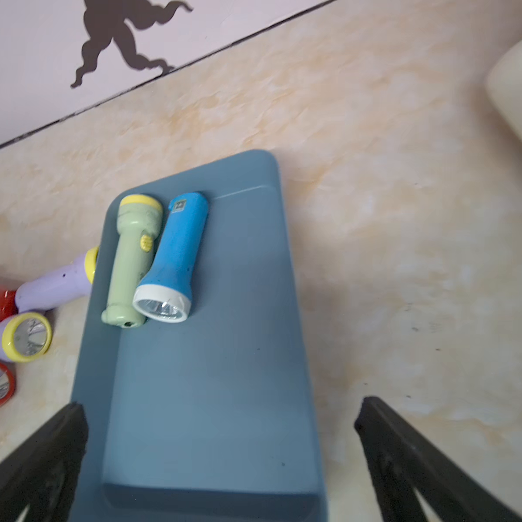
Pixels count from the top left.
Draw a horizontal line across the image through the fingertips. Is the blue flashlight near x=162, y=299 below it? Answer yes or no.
no
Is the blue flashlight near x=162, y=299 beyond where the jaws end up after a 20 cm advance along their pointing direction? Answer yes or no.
no
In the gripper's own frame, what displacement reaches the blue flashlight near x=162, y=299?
5.2 cm to the left / 5.0 cm down / 13.5 cm forward
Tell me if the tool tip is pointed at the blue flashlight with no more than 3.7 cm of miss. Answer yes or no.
no
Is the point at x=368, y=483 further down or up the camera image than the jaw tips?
down
